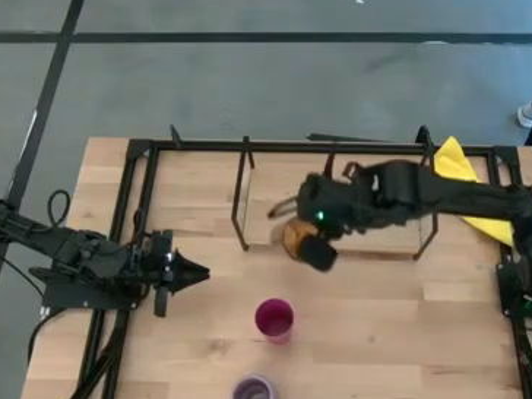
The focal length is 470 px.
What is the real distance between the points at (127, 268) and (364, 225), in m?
0.464
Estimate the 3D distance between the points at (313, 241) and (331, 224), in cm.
4.1
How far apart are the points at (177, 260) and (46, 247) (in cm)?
23.1
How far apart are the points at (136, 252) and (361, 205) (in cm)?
48.2
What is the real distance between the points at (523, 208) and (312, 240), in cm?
30.6
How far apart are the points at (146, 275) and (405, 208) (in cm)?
52.1
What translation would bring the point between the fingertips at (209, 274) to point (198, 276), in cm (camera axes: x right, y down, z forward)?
-1.8, 0.3, -2.3
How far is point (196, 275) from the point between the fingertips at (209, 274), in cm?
3.0
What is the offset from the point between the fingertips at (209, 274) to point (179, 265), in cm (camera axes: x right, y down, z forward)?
-5.7, -1.9, -1.4
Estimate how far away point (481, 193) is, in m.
0.627
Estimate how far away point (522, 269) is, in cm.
91.9
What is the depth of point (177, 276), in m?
0.871
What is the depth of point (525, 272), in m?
0.915
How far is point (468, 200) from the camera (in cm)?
61.6
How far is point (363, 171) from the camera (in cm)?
63.8
